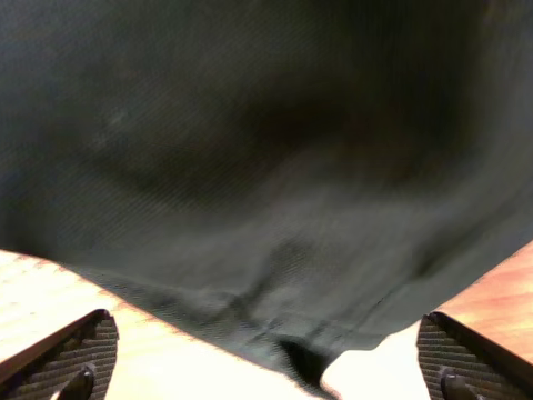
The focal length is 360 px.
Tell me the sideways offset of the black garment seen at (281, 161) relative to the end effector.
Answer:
right: 0.004 m
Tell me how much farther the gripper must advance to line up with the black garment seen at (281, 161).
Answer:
0.018 m
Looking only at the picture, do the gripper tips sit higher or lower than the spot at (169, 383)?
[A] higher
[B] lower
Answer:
[A] higher
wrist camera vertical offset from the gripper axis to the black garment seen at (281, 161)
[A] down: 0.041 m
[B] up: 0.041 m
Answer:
[B] up: 0.041 m
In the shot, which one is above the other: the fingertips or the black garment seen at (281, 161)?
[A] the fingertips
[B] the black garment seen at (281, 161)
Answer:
[B] the black garment seen at (281, 161)
